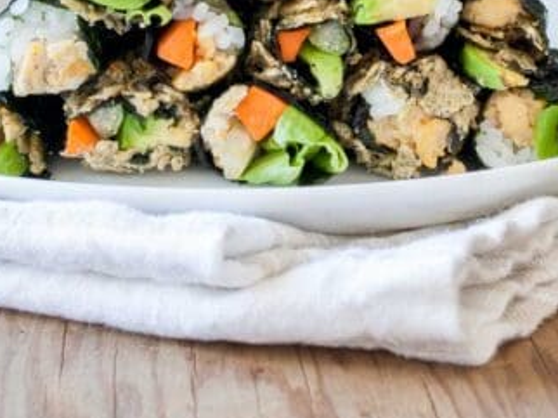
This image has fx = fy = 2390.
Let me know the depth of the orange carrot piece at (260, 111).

Depth: 85.1 cm.

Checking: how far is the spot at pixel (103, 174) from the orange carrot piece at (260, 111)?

roughly 6.6 cm

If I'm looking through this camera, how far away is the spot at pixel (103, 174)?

About 87.1 cm from the camera.

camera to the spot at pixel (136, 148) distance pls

Looks like 86.2 cm.

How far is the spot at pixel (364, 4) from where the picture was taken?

The depth is 85.4 cm.

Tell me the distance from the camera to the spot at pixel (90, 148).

Roughly 86.3 cm from the viewpoint.

